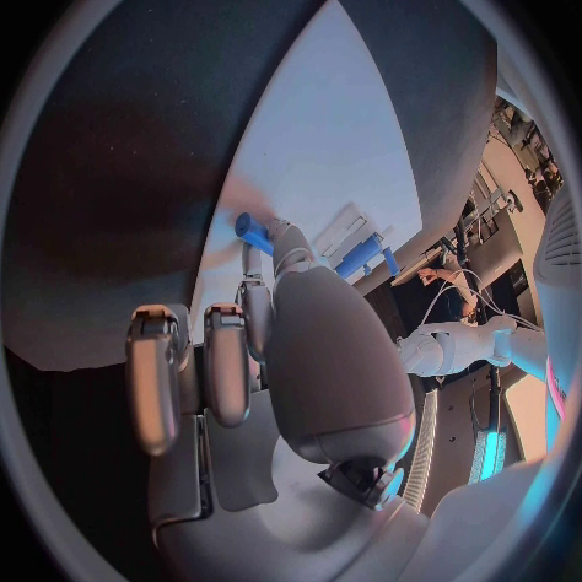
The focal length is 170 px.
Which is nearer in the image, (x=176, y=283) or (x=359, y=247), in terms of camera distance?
(x=176, y=283)

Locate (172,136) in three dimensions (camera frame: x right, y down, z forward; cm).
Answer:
(-5.3, -5.5, 5.0)

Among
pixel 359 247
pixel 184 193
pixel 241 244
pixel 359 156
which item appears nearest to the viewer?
pixel 184 193

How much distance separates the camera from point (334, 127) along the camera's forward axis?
74 millimetres

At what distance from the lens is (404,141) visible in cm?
9.3

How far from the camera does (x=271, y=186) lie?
0.094 meters

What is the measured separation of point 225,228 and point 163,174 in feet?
0.165

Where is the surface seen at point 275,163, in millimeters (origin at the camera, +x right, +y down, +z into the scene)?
(-8, -57, 82)

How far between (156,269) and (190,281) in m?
0.036

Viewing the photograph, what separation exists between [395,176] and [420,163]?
3.7 centimetres

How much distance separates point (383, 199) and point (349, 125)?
9.8 centimetres

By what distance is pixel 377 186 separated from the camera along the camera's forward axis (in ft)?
0.420

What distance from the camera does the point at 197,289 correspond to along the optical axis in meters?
0.148

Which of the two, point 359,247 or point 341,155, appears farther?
point 359,247

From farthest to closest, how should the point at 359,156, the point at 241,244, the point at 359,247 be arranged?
the point at 359,247 > the point at 241,244 > the point at 359,156

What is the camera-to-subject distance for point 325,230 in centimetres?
15.8

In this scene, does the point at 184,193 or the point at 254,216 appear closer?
the point at 184,193

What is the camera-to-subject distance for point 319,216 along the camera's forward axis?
0.137m

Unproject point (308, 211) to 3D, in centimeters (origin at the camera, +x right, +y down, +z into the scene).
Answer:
(1.4, -5.1, 12.7)

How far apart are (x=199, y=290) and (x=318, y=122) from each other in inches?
5.98

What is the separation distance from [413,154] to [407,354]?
0.330 meters

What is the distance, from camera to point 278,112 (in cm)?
5.9

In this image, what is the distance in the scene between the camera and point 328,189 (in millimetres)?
114
